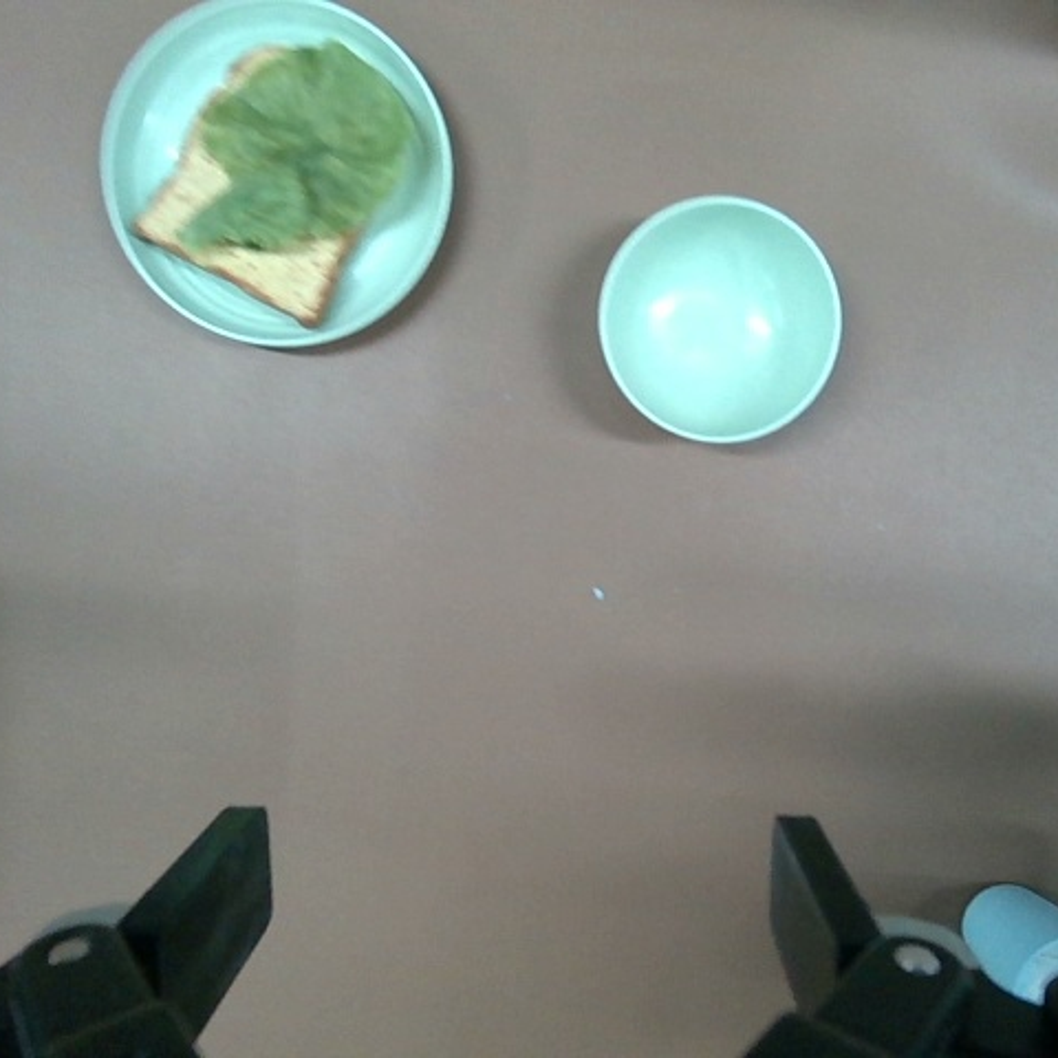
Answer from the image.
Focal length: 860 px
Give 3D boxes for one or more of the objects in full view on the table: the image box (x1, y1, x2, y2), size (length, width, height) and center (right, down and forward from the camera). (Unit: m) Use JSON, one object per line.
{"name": "mint green bowl", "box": [600, 196, 842, 443], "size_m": [0.135, 0.133, 0.046], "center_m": [0.110, -0.122, 0.505]}

